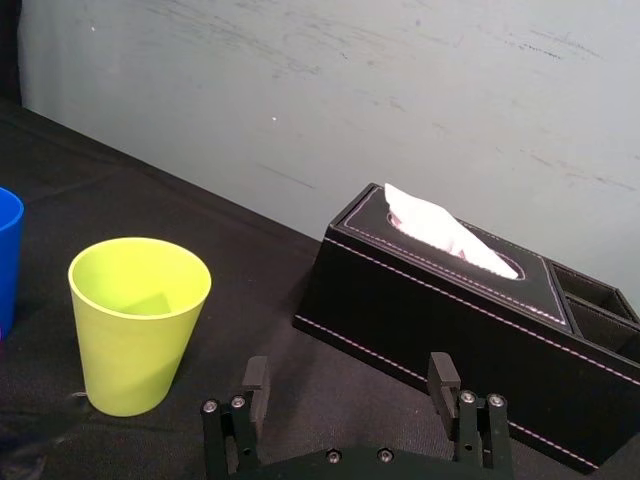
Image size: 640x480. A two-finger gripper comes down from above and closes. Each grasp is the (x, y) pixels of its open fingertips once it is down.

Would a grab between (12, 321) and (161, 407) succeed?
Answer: No

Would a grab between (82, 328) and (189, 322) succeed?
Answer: No

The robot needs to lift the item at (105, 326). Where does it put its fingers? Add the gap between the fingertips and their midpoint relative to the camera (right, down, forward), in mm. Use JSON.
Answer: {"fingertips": [[43, 314], [222, 319]], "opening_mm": 85, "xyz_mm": [-96, 37, 204]}

